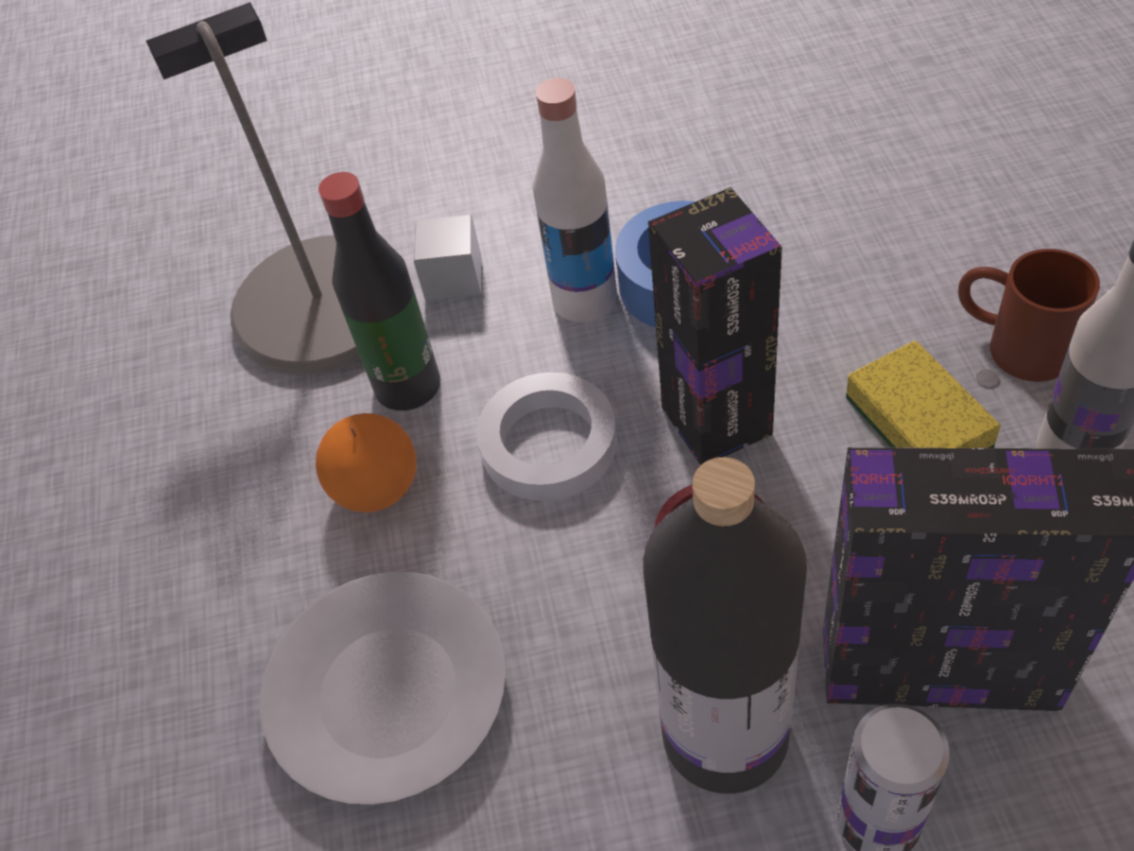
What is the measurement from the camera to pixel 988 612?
70.8cm

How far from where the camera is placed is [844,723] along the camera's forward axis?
0.821m

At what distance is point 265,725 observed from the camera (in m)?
0.844

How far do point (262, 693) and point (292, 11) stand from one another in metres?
0.887

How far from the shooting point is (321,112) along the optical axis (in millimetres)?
1292

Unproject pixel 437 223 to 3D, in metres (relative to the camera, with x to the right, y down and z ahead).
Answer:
(-0.119, -0.185, 1.089)

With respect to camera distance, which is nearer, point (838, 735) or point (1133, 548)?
point (1133, 548)

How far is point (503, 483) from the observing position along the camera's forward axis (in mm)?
961

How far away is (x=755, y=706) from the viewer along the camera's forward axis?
692mm

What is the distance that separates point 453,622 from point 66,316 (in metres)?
0.537

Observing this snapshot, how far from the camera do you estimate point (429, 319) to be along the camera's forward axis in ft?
3.581

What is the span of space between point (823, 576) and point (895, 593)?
19.3 centimetres

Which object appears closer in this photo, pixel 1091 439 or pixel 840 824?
pixel 840 824

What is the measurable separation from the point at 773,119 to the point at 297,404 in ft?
1.822

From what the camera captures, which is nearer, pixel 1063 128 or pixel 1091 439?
pixel 1091 439

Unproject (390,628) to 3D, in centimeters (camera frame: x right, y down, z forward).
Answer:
(-13.3, 15.3, 90.0)

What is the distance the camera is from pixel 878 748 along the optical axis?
67.3cm
